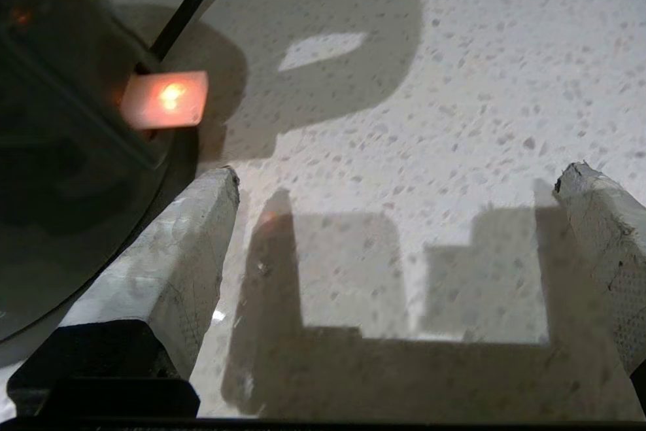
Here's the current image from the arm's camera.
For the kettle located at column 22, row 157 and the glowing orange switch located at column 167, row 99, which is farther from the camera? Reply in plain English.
The glowing orange switch is deeper.
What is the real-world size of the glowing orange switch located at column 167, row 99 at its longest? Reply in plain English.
It measures roughly 2.5 cm.
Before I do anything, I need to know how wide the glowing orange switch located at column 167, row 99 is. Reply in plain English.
1.6 cm wide.
